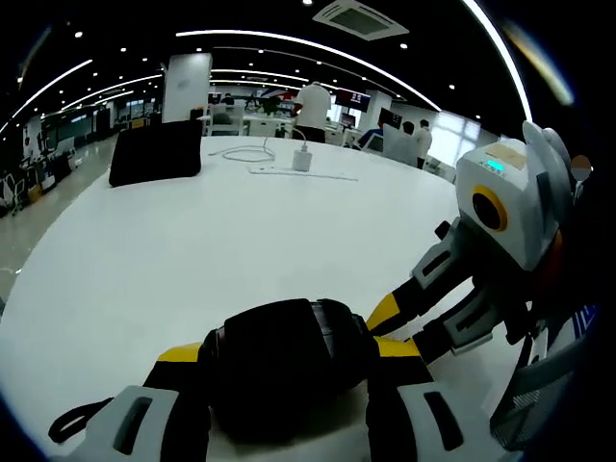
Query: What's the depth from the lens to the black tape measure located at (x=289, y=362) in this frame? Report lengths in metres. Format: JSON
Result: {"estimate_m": 0.068}
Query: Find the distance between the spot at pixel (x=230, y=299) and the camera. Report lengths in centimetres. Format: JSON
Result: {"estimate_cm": 17.0}
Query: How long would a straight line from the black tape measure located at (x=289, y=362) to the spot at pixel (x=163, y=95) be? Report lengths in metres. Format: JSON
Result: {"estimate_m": 6.324}
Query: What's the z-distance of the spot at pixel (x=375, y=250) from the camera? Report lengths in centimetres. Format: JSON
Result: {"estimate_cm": 27.0}
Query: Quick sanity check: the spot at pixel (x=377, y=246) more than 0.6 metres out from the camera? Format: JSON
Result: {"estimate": false}
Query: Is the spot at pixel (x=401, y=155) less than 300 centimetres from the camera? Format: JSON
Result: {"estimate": true}
